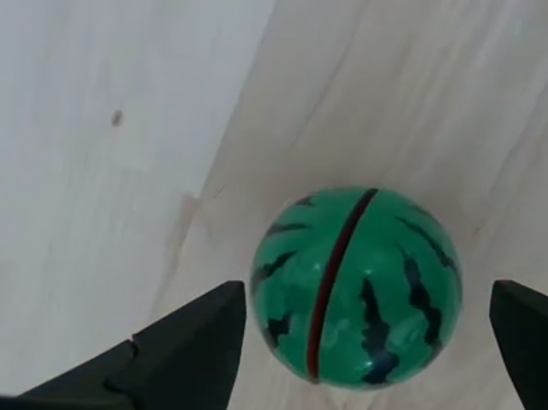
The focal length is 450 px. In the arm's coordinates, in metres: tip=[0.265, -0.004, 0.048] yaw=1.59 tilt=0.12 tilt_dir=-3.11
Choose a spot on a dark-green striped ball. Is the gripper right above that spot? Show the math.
Dark-green striped ball: pixel (356, 306)
Spot straight below the gripper: (371, 299)
Gap right in the picture ~ -0.004 m
Gap up in the picture ~ -0.002 m
Picture right, in the arm's axes = (cos(yaw), sin(yaw)) = (cos(1.59), sin(1.59)) = (-0.019, 1.000)
Picture up, in the arm's axes = (-sin(yaw), cos(yaw)) = (-1.000, -0.019)
Move = gap right * picture right + gap up * picture up = -0.004 * (-0.019, 1.000) + (-0.002) * (-1.000, -0.019) = (0.002, -0.004) m
Target = tip + move = (0.265, -0.004) + (0.002, -0.004) = (0.267, -0.008) m
Length of the move = sqrt(0.002**2 + (-0.004)**2) = 0.004 m
Lined up (within 0.02 m)? 0.004 < 0.02, so yes
